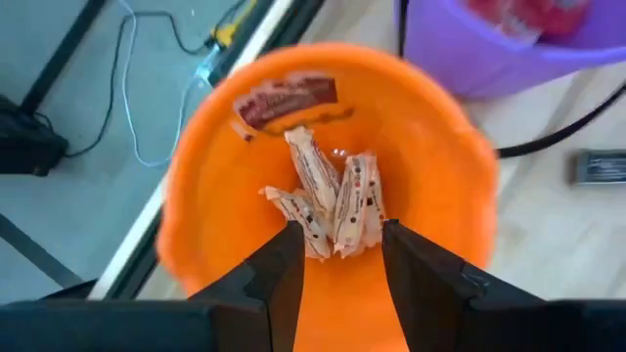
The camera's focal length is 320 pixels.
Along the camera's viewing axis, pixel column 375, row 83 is 17.3 cm out.
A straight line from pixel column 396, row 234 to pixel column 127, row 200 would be 135.3 cm long.
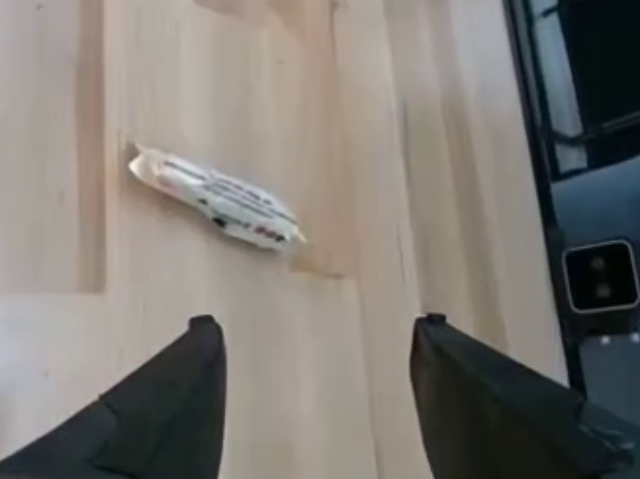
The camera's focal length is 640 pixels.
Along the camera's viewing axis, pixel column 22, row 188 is 21.4 cm out.
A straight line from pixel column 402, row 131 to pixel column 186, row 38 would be 14.2 cm long.
